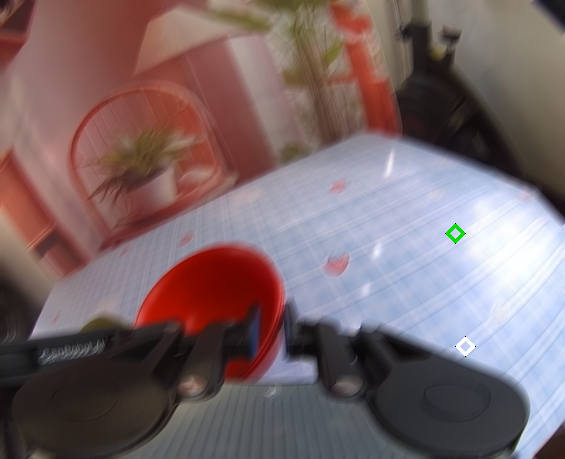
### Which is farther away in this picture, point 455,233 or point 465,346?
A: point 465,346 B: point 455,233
B

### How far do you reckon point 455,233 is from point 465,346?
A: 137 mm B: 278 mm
A

